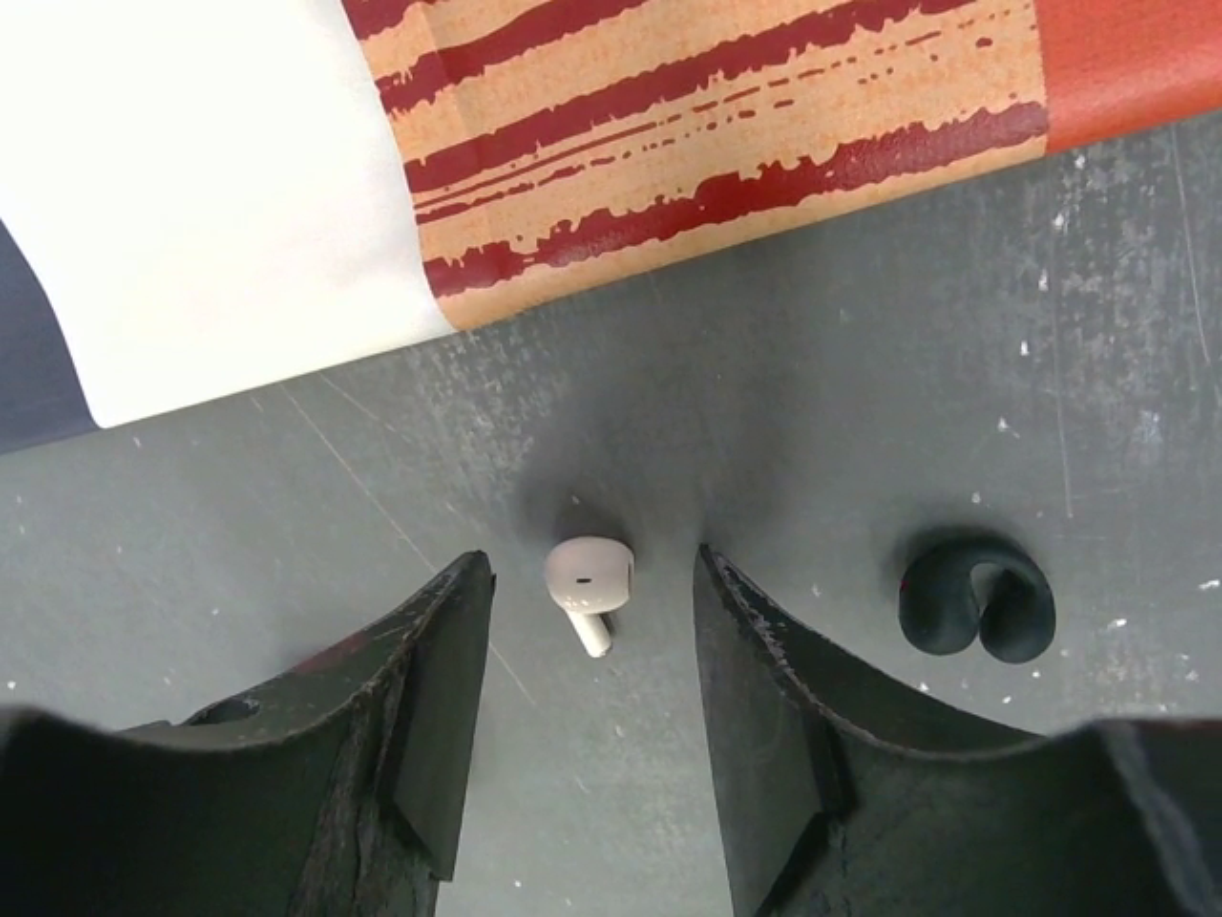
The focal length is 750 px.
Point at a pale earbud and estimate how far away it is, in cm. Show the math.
Position in the image: (587, 572)
Opposite edges: (552, 597), (629, 597)
Size in pixels = 629 − 552 = 77 px
Real size ≈ 1.5 cm
Distance from the camera = focal length × real size ÷ size in pixels = 750 × 1.5 ÷ 77 = 14.6 cm
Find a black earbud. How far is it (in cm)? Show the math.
Position in the image: (944, 619)
Opposite edges: (900, 600), (1053, 600)
Size in pixels = 1053 − 900 = 153 px
Real size ≈ 2.6 cm
Distance from the camera = focal length × real size ÷ size in pixels = 750 × 2.6 ÷ 153 = 12.7 cm
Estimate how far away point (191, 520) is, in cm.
17.9
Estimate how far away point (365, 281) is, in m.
0.132
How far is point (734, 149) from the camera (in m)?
0.105
